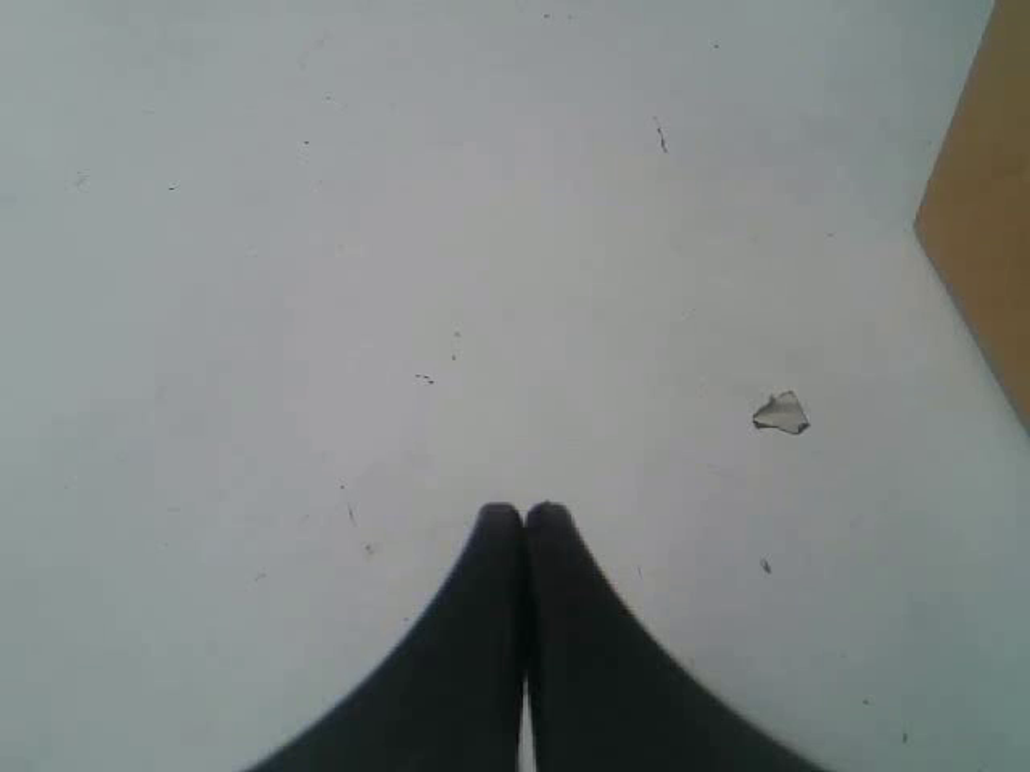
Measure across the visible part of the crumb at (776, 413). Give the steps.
Actual span: about 1.9 cm
Endpoints: (755, 413), (805, 413)
Span in the image = 805 - 755 = 50 px
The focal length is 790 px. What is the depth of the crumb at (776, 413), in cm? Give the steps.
Depth = focal length * actual span / span in the image = 790 * 1.9 / 50 = 30.0 cm
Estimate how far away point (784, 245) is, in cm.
39.3
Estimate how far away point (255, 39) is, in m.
0.598
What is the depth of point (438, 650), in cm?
7.8
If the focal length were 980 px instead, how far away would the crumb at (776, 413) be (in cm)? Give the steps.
Depth = focal length * actual span / span in the image = 980 * 1.9 / 50 = 37.2 cm
